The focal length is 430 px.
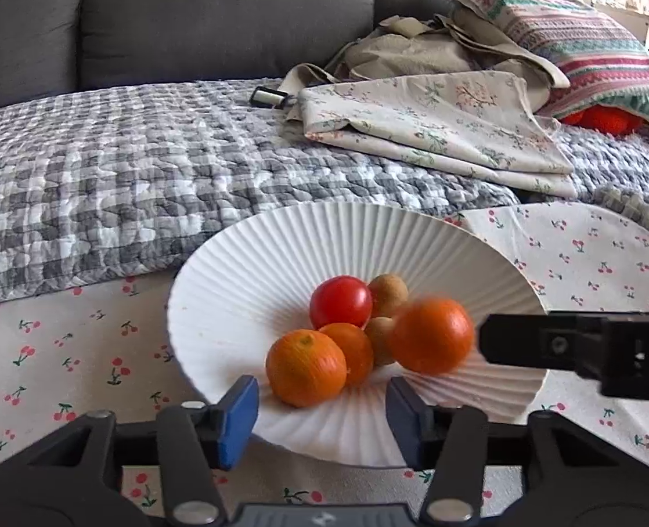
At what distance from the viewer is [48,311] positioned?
260mm

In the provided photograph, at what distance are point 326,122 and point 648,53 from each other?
0.66 m

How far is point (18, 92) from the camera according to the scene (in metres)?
0.60

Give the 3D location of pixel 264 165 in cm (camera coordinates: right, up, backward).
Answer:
(-5.0, 8.3, -35.9)

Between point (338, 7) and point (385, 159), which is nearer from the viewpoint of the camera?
point (385, 159)

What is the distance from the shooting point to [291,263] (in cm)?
29.2

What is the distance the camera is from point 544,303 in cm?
30.3

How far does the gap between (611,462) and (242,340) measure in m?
0.20

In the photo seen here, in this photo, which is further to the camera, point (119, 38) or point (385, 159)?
point (119, 38)

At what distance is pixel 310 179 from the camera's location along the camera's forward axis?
0.36 metres

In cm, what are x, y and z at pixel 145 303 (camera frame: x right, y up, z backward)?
(-12.1, -2.6, -27.5)

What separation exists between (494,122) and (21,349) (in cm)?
54.9

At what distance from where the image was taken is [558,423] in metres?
0.08

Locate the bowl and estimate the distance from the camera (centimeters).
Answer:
(444, 248), 29.9 centimeters

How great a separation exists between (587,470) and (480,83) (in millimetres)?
562

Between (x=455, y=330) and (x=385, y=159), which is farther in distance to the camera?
(x=385, y=159)

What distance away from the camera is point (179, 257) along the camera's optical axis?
30.3 centimetres

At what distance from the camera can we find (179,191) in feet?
1.05
